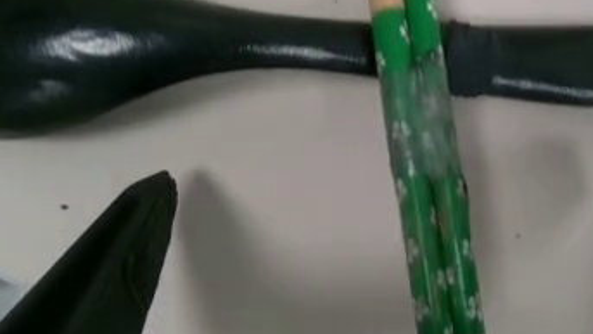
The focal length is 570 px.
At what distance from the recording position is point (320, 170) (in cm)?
14.0

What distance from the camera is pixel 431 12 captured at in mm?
118

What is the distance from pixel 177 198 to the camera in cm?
12.8

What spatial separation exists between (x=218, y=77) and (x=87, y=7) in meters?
0.03

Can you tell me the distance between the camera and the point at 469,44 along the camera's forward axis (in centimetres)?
12.8

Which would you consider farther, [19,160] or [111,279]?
[19,160]

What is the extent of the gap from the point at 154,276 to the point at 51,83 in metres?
0.04

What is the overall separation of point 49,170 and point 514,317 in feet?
0.40

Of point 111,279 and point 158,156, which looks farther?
point 158,156

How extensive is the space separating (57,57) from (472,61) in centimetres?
8.9

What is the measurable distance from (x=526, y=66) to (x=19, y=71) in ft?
0.36

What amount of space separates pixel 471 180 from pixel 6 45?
4.24 inches

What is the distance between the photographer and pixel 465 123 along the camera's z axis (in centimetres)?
13.8

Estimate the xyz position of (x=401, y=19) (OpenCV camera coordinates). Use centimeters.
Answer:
(2.2, -3.0, 11.7)

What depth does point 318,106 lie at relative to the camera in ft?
0.46

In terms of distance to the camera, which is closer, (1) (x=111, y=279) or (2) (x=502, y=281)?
(1) (x=111, y=279)

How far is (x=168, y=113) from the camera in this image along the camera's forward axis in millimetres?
142

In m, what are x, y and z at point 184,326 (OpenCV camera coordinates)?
(-0.028, 0.040, 0.141)

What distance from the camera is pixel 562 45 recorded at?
0.13 meters

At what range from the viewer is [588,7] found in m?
0.14

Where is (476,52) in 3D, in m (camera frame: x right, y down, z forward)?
(0.042, -0.026, 0.128)
